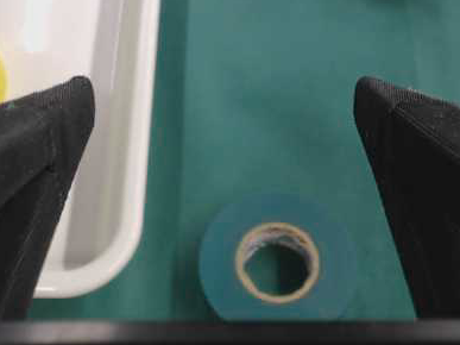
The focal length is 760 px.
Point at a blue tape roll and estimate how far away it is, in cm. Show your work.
Position in the image: (266, 219)
Opposite edges: (200, 257), (354, 257)
Apparent span = 354 - 200 = 154 px
Physical span ≈ 7.0 cm
Depth = focal length * physical span / apparent span = 760 * 7.0 / 154 = 34.5 cm
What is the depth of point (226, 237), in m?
0.352
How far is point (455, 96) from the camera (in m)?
0.413
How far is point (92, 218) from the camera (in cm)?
37.6
